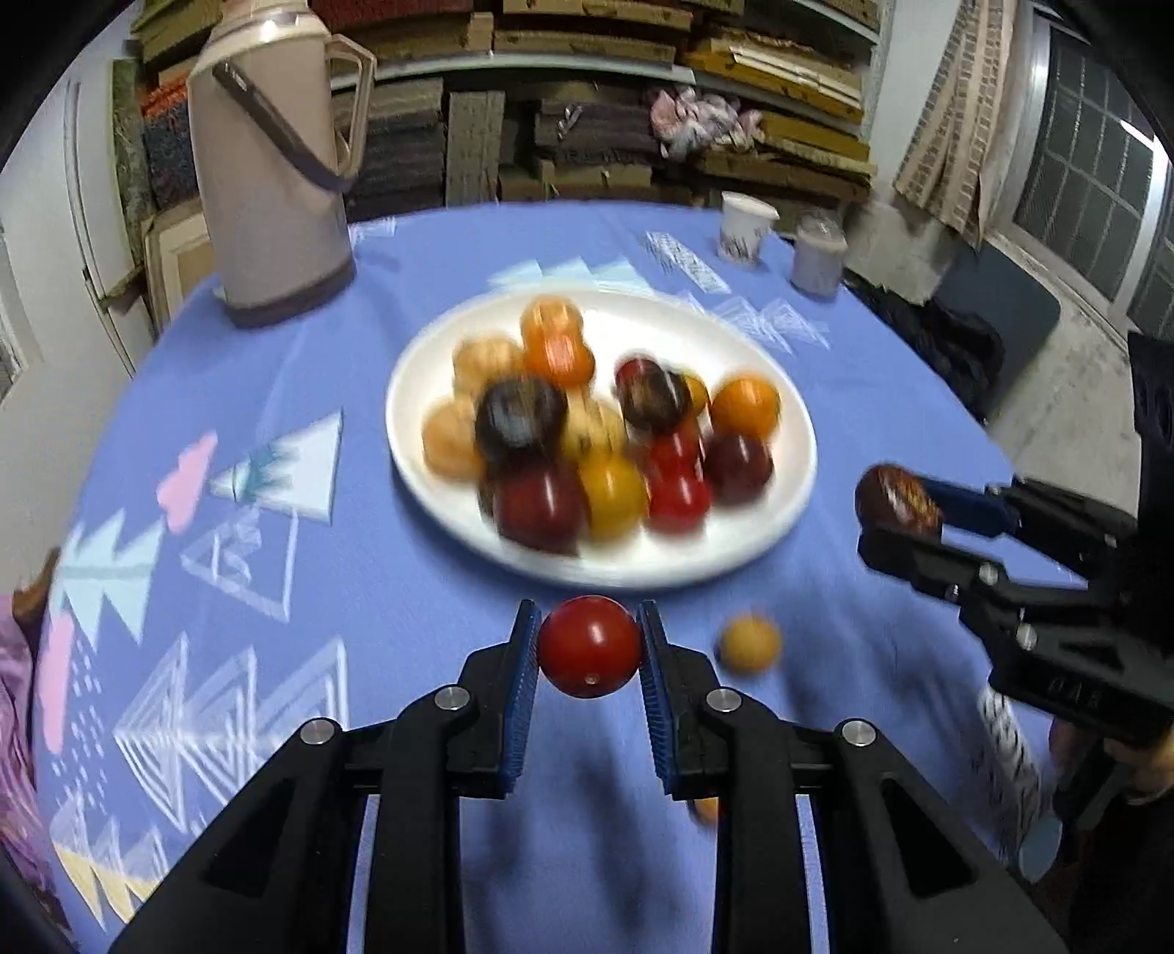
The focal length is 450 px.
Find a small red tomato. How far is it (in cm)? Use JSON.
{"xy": [588, 644], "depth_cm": 10.3}
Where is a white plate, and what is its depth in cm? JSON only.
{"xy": [777, 529], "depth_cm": 20.2}
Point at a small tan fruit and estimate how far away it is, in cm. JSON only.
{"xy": [748, 644], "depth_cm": 18.1}
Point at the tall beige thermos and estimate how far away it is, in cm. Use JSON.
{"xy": [271, 175], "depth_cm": 24.0}
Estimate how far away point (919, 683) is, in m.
0.19
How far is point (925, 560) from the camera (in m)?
0.11
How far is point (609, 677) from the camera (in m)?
0.10
